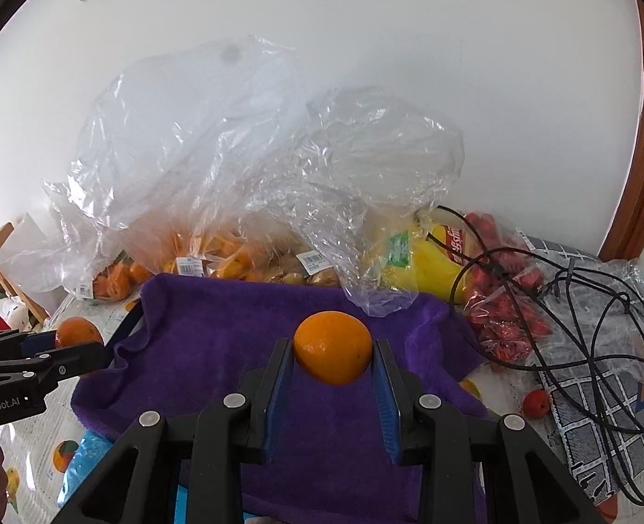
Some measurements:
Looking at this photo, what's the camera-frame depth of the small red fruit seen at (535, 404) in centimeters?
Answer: Somewhere near 16.7 cm.
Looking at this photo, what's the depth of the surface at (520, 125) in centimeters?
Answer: Somewhere near 26.0 cm.
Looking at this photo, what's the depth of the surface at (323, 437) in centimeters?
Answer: Somewhere near 19.2 cm.
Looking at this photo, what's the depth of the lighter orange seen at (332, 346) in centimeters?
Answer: Somewhere near 10.6 cm.
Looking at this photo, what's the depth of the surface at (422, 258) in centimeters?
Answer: Somewhere near 28.2 cm.
